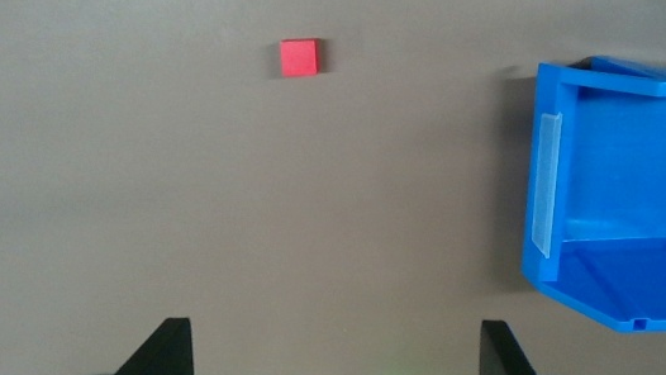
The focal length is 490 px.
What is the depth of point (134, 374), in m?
0.117
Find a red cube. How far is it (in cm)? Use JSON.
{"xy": [301, 52], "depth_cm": 49.7}
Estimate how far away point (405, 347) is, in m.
0.642
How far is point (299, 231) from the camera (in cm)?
59.0
